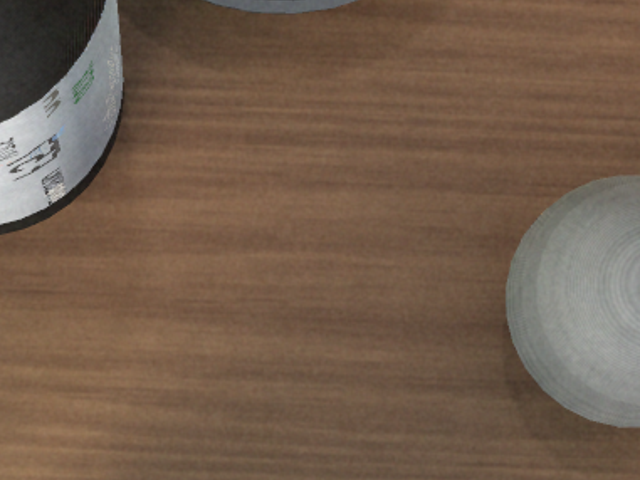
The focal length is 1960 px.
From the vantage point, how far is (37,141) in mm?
383

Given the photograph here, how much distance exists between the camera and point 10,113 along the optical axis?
34.9 cm

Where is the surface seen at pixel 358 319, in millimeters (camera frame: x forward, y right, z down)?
(466, 9, 19)

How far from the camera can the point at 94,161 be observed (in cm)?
45.0

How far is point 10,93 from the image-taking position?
1.103ft

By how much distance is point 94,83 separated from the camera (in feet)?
1.27

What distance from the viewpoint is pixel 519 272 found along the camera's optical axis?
43.5cm

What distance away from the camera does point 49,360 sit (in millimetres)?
459

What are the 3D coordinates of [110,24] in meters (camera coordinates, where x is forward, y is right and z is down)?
(0.376, -0.040, -0.041)

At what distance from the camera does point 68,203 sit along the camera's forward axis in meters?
0.46

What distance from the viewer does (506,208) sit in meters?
0.47
